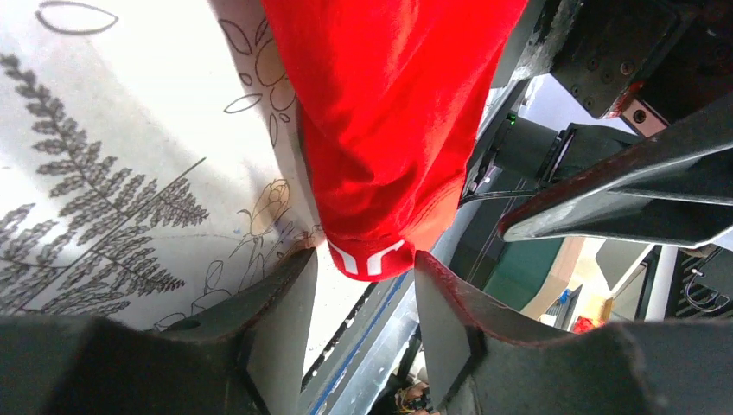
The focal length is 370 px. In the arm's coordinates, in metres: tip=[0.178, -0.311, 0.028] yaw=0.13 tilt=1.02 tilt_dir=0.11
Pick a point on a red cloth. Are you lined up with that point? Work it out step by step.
Red cloth: at (390, 60)
Spot straight below the gripper: (362, 258)
Offset right in the picture ≈ -0.002 m
Offset up in the picture ≈ 0.087 m
Picture right, in the arm's axes = (cos(yaw), sin(yaw)) = (cos(0.13), sin(0.13)) = (0.992, 0.130)
Picture up, in the arm's axes = (-sin(yaw), cos(yaw)) = (-0.130, 0.992)
Move = offset right · picture right + offset up · picture up = -0.002 · (0.992, 0.130) + 0.087 · (-0.130, 0.992) = (-0.013, 0.086) m
Target = tip + move = (0.178, -0.311) + (-0.013, 0.086) = (0.165, -0.225) m
Distance to move = √((-0.013)² + 0.086²) = 0.087 m
Lined up (within 0.02 m)? 0.087 ≥ 0.02, so no
